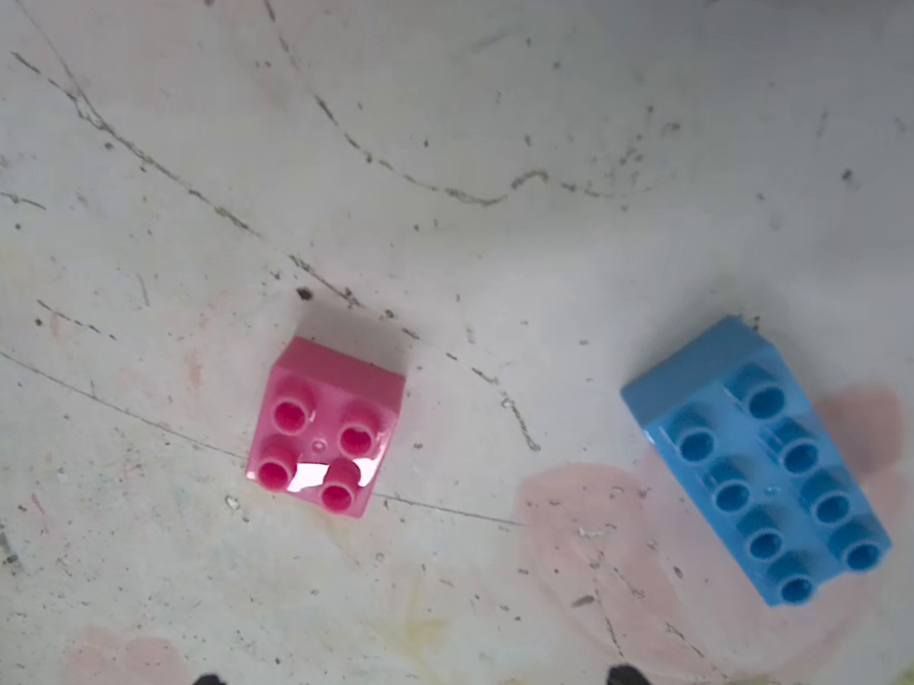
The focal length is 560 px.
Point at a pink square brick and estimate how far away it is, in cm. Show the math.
Location: (324, 428)
Endpoints: (297, 497), (349, 356)
Apparent size = √((349 − 297)² + (497 − 356)²) = 150 px
Actual size ≈ 3.6 cm
Distance = focal length × actual size ÷ apparent size = 560 × 3.6 ÷ 150 = 13.4 cm
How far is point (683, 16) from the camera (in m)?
0.11
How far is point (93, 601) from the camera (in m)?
0.19
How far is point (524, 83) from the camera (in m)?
0.12
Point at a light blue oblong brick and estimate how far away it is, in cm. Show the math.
Location: (758, 461)
Endpoints: (682, 349), (834, 577)
Apparent size = √((834 − 682)² + (577 − 349)²) = 274 px
Actual size ≈ 6.7 cm
Distance = focal length × actual size ÷ apparent size = 560 × 6.7 ÷ 274 = 13.7 cm
